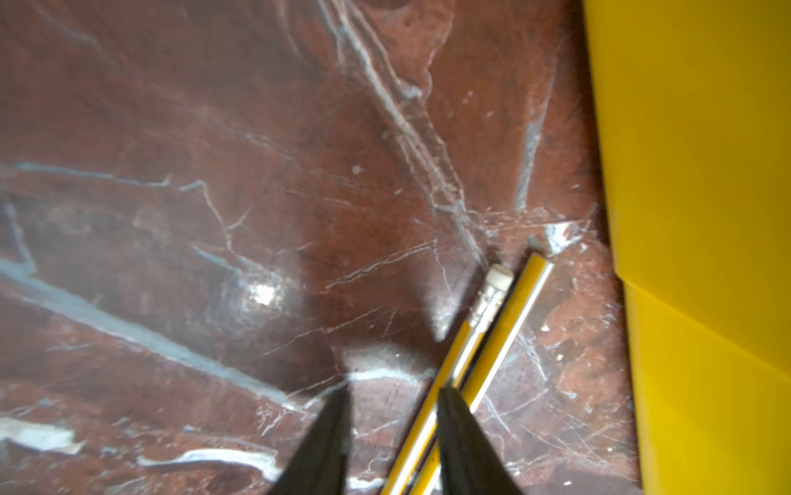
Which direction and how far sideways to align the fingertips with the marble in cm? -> left by 3.0 cm
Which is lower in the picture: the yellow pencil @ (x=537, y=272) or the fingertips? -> the fingertips
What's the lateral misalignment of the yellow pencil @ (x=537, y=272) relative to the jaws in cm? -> right by 4.5 cm
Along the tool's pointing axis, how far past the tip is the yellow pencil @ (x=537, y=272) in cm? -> 1.2 cm
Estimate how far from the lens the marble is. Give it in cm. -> 7.1 cm
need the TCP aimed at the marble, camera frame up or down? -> up
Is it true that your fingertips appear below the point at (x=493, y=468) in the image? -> no
